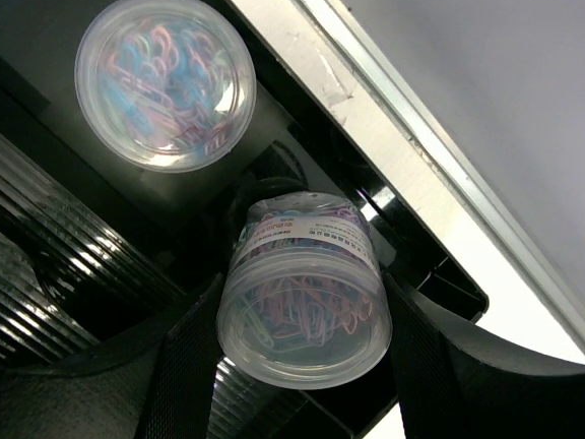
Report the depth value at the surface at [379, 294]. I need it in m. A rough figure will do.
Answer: 0.13
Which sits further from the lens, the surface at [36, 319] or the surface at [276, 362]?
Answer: surface at [36, 319]
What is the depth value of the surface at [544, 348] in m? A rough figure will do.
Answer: 0.25
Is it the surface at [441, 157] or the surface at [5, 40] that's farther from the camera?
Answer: surface at [441, 157]
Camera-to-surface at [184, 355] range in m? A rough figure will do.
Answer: 0.10
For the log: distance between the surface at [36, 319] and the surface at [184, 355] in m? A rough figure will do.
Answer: 0.12
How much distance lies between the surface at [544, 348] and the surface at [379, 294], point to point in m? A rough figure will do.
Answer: 0.19
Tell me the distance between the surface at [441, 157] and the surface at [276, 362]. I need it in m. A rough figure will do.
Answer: 0.15
